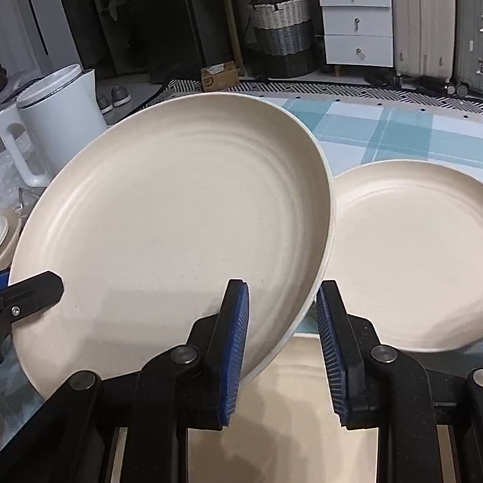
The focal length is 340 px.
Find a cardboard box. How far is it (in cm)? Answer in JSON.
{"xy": [217, 77], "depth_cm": 198.4}
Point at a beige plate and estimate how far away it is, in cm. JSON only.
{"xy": [431, 256], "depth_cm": 28.2}
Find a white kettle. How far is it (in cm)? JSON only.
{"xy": [55, 109], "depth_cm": 48.4}
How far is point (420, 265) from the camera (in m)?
0.277
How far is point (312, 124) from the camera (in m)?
0.487
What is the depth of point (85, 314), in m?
0.166
